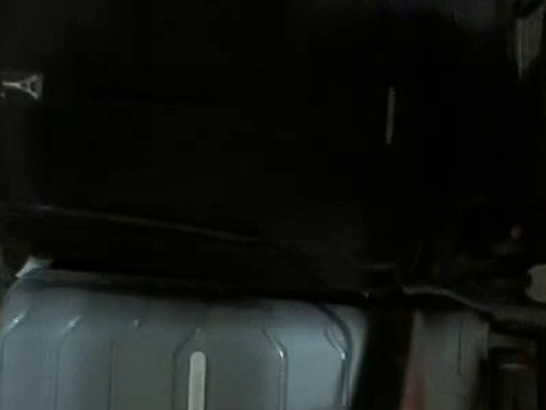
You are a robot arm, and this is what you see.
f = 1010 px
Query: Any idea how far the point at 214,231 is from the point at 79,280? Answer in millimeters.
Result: around 202 millimeters
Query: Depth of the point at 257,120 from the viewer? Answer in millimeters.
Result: around 981 millimeters
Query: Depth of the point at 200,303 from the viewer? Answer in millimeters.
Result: around 1076 millimeters
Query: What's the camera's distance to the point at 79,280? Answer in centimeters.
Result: around 113 centimeters
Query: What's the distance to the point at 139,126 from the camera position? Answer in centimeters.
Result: around 101 centimeters
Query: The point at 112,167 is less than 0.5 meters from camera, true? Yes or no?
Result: no
